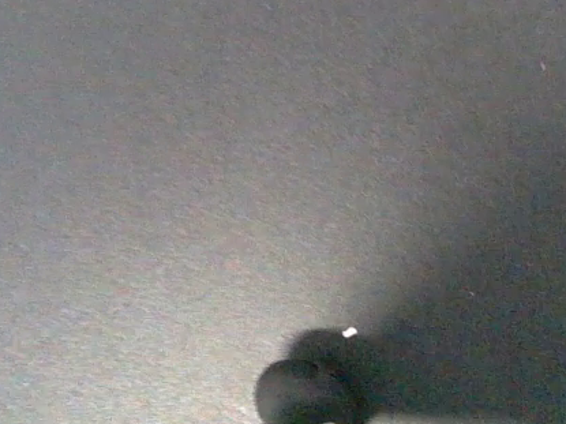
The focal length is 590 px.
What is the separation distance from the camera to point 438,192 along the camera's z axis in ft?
0.39

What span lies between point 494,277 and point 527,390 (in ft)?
0.08

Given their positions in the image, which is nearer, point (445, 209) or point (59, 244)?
point (445, 209)

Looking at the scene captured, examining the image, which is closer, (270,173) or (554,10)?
(554,10)

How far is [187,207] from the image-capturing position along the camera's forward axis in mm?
143

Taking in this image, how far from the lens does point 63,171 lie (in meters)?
0.16

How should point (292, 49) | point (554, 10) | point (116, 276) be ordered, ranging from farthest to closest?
point (116, 276)
point (292, 49)
point (554, 10)

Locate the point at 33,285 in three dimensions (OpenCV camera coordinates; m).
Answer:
(-0.063, 0.019, 0.162)

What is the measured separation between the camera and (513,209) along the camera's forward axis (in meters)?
0.11

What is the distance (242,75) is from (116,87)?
0.03m

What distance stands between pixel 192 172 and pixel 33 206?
48 mm

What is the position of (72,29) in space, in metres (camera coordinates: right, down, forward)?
(-0.053, -0.047, 0.154)

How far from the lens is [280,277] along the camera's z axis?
13.5 cm

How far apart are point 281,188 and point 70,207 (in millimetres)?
58

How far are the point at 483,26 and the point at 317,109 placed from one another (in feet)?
0.13

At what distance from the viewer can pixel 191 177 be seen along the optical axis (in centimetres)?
14.3

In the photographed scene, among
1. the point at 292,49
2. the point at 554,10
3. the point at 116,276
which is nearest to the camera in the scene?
the point at 554,10

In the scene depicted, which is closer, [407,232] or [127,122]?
[407,232]

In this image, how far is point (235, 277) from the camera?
0.457 ft

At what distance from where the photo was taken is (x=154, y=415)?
5.88 inches

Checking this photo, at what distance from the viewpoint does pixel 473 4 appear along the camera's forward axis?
11.5cm

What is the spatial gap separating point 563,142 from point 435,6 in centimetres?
3.9

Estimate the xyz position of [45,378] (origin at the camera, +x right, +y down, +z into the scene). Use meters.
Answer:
(-0.060, 0.042, 0.162)
